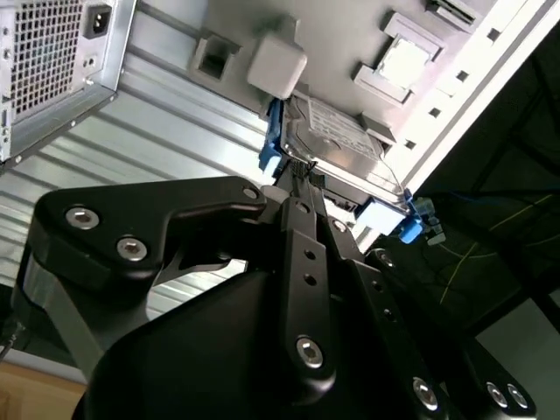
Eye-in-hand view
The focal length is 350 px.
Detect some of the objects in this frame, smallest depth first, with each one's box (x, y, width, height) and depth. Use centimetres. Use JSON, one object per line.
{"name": "blue drive bracket", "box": [259, 99, 25, 78], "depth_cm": 20.3}
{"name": "blue drive bracket", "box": [399, 188, 25, 56], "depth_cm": 22.6}
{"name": "metal power supply", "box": [0, 0, 136, 169], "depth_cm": 25.0}

